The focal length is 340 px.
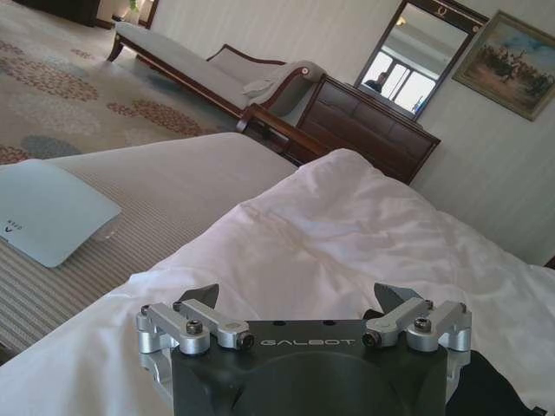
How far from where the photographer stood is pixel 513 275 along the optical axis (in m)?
1.152

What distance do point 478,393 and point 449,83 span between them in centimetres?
329.9

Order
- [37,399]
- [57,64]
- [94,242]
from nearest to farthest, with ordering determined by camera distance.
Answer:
[37,399] → [94,242] → [57,64]

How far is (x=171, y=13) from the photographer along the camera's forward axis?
12.106ft

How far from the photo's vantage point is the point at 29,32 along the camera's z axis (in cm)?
277.7

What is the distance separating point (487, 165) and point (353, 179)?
2.694m

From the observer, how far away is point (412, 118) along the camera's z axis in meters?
3.280

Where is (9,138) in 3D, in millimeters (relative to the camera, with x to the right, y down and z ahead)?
(-1187, -324, 1485)

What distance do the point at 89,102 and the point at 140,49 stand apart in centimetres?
119.7

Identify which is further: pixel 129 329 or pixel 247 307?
pixel 247 307

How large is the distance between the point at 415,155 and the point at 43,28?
3500 millimetres

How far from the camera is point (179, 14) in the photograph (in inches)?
144.47

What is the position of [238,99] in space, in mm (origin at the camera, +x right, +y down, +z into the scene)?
(-360, -999, 3019)

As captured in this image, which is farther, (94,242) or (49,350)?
(94,242)

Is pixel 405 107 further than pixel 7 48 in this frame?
Yes

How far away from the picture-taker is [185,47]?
12.318 ft

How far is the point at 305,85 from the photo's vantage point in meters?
3.122

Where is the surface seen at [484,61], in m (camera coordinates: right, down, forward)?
(1.813, -1.339, 3.006)

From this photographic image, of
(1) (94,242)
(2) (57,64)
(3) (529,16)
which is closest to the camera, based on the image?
(1) (94,242)

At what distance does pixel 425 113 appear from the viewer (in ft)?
10.695

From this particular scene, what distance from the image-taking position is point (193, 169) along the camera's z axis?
1053mm

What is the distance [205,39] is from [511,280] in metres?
3.661

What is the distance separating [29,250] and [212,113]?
3065 mm
